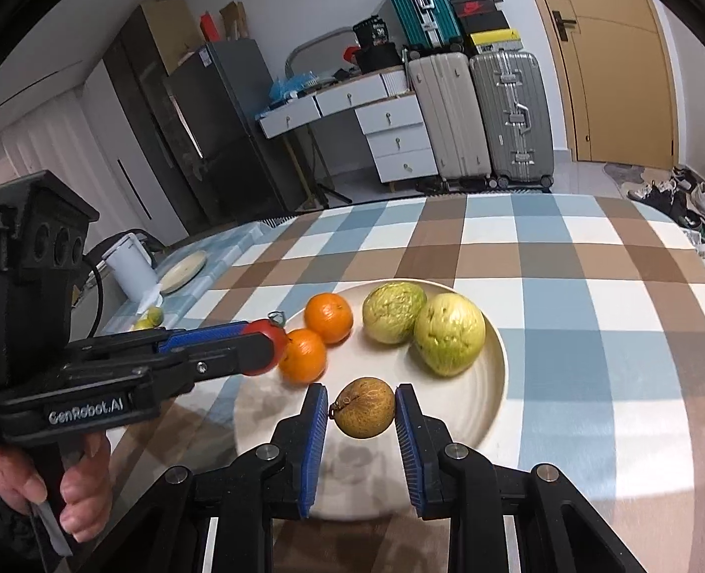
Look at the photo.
Depth comparison of the small brown fruit at (x=363, y=407) and point (x=399, y=359): the farther is point (x=399, y=359).
The photo places point (x=309, y=128) at a depth of 2.28 m.
The real-world distance between point (x=309, y=128) and the small brown fruit at (x=363, y=407) is approximately 2.58 m.
In camera coordinates, point (x=339, y=125) has a depth of 2.20 m.
The Euclidean distance from point (x=339, y=125) to point (x=399, y=359) measures 2.38 m.
The 3D distance between point (x=542, y=403) and point (x=286, y=176) comes to 2.37 m.
